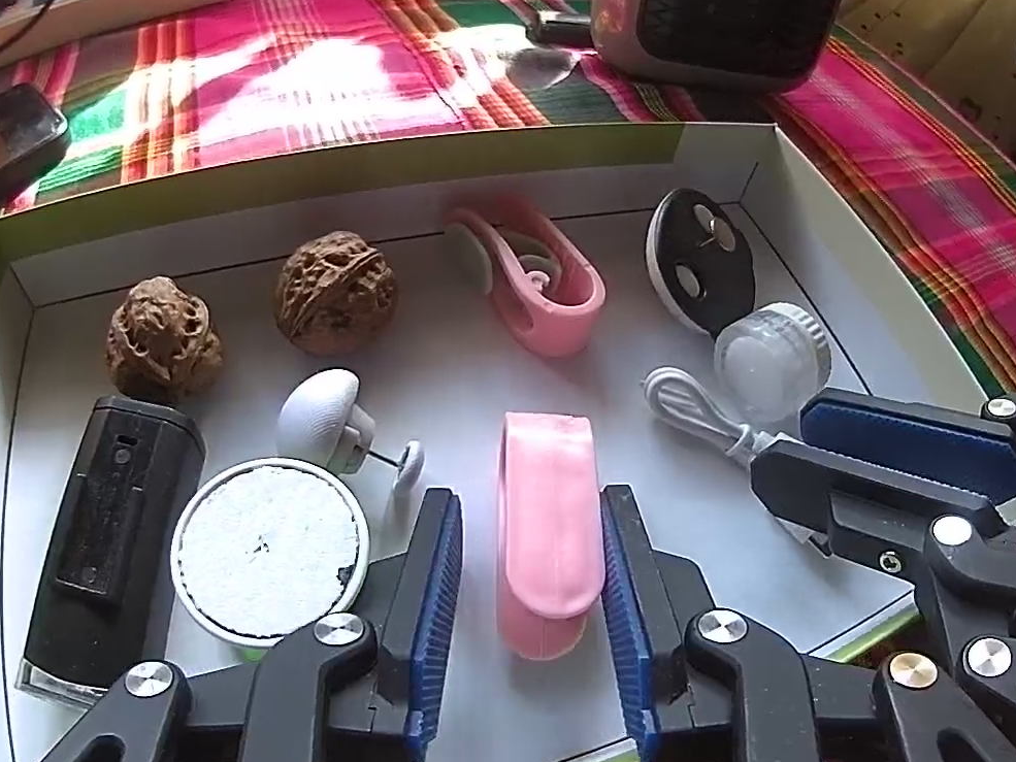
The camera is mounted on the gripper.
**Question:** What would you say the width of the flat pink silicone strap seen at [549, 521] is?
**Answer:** 1.7 cm

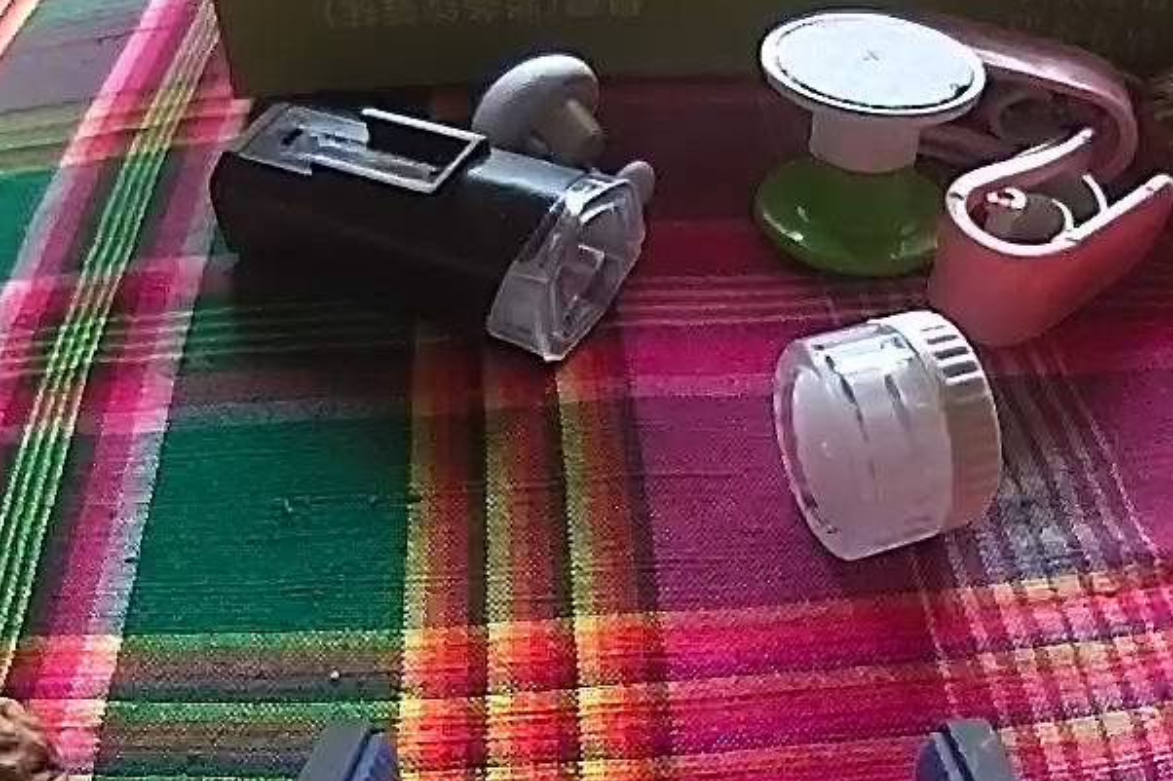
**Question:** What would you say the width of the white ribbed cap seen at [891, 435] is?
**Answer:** 2.5 cm

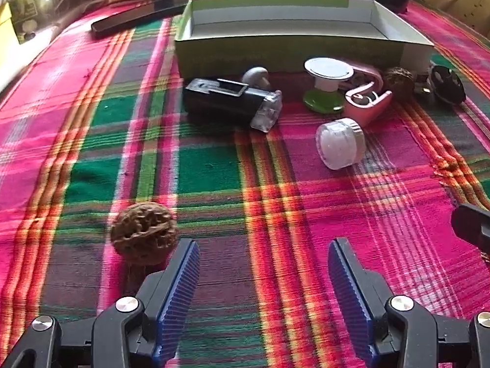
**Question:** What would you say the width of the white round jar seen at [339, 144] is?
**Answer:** 2.8 cm

